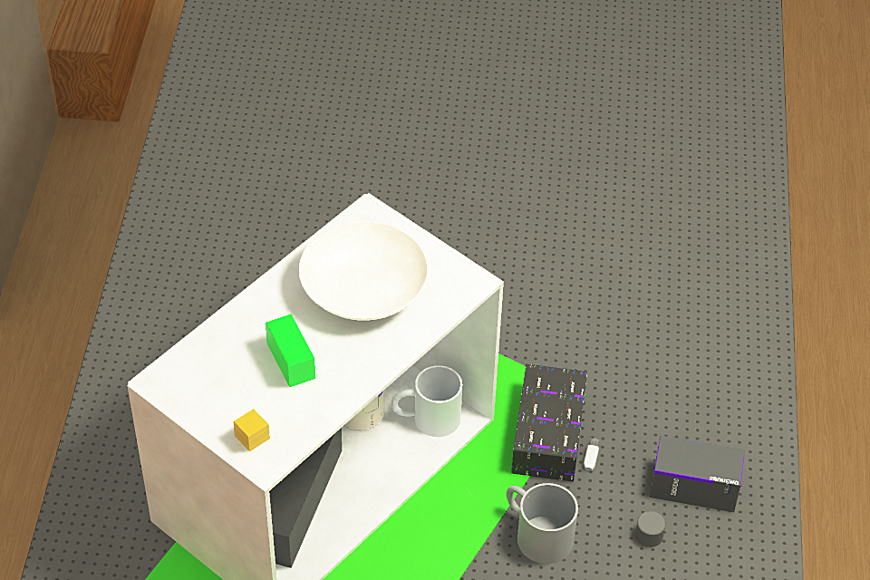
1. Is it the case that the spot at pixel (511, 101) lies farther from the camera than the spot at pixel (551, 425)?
Yes
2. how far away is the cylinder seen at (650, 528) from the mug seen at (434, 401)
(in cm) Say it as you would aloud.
Thirty-seven centimetres
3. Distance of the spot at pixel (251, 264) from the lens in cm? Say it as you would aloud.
Three hundred nine centimetres
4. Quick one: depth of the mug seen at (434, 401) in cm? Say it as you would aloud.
Two hundred seventy-nine centimetres
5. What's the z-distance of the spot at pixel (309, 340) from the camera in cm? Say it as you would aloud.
Two hundred fifty-six centimetres
